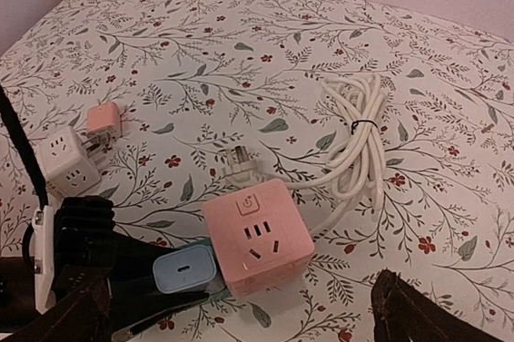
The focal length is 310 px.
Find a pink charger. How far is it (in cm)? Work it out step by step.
Location: (262, 242)
Edges: (215, 251), (302, 222)
Apparent size = √((302 − 215)² + (251 − 222)²) = 92 px
Actual size ≈ 5.8 cm
Distance = focal length × actual size ÷ apparent size = 310 × 5.8 ÷ 92 = 19.5 cm
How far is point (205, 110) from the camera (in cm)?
37.9
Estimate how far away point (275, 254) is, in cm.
18.1
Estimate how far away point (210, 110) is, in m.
0.378
